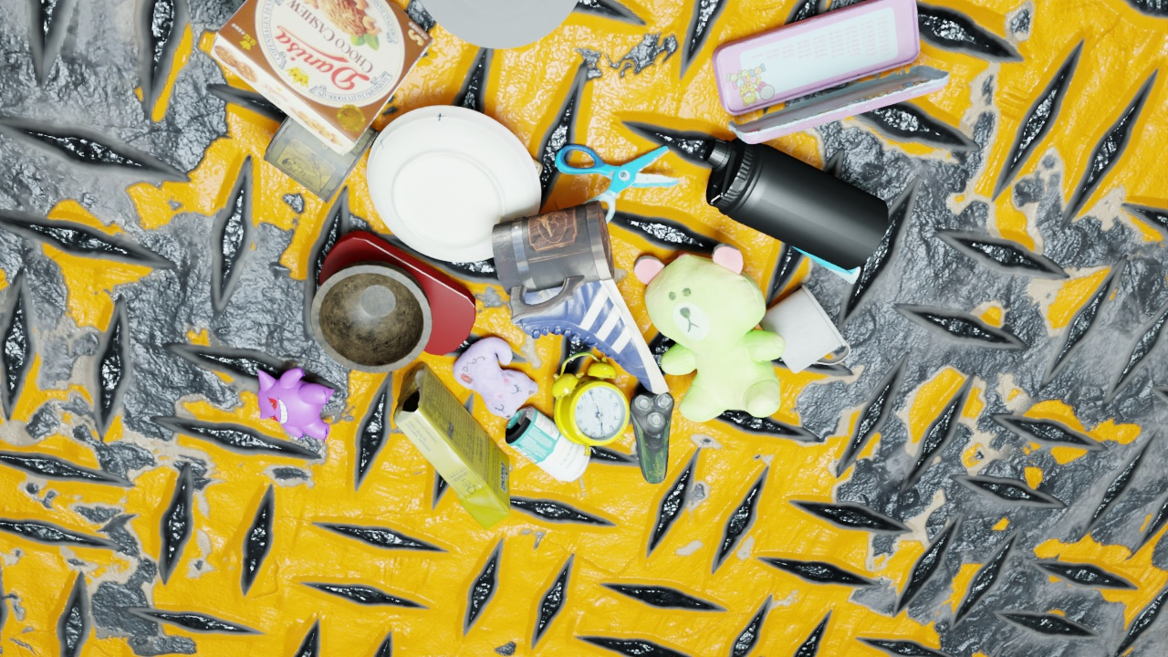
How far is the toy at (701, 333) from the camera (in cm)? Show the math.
Endpoints: (718, 245), (766, 416)
True size ≈ 19.9 cm
Apparent size = √((766 - 718)² + (416 - 245)²) = 178 px
Focal length ≈ 840 px
Distance = focal length × true size / apparent size = 840 × 19.9 / 178 = 93.9 cm
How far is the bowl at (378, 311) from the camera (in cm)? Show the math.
Endpoints: (310, 317), (432, 317)
True size ≈ 12.8 cm
Apparent size = 432 - 310 = 122 px
Distance = focal length × true size / apparent size = 840 × 12.8 / 122 = 88.1 cm
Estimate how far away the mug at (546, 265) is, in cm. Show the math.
Endpoints: (496, 270), (609, 238)
True size ≈ 11.7 cm
Apparent size = √((609 - 496)² + (270 - 238)²) = 117 px
Distance = focal length × true size / apparent size = 840 × 11.7 / 117 = 84.0 cm
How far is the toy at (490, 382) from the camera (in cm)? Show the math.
Endpoints: (469, 347), (523, 404)
True size ≈ 9.2 cm
Apparent size = √((523 - 469)² + (404 - 347)²) = 79 px
Distance = focal length × true size / apparent size = 840 × 9.2 / 79 = 97.8 cm
